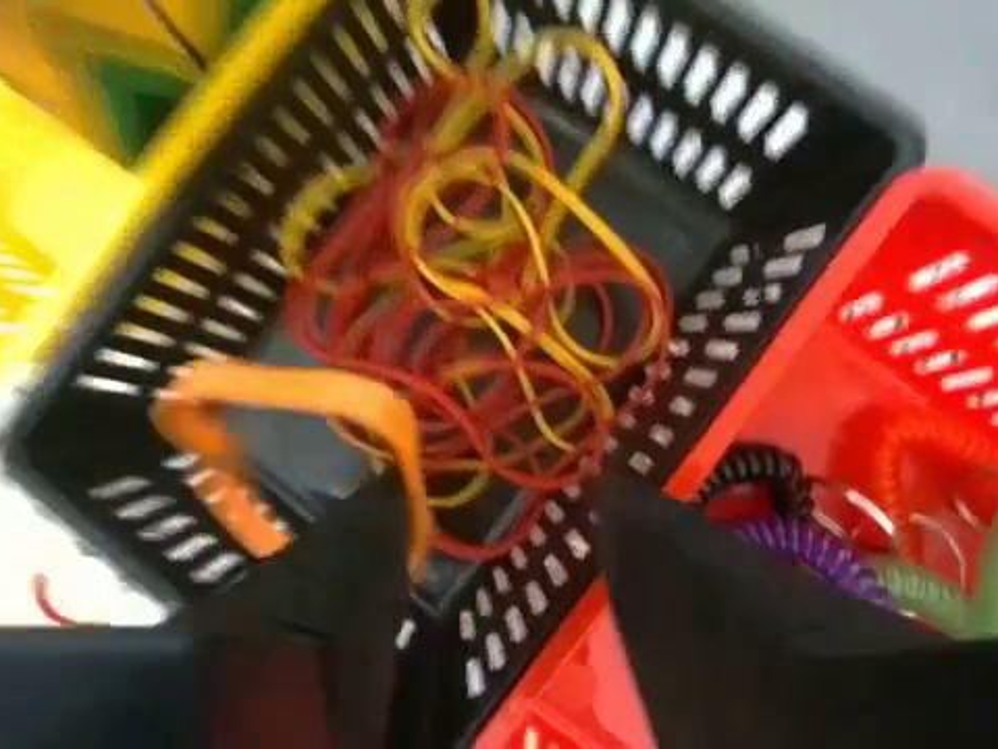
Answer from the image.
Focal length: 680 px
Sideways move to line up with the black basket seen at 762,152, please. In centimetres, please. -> right by 5.4 cm
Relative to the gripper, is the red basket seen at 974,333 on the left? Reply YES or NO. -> NO
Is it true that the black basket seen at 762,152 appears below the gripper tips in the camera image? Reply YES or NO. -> NO
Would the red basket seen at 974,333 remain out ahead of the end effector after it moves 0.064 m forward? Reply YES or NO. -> NO
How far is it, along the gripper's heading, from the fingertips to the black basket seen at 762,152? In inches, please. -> approximately 2.1 in
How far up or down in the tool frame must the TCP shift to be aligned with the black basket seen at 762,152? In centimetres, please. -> up by 5.0 cm
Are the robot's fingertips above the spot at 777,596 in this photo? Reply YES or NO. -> YES
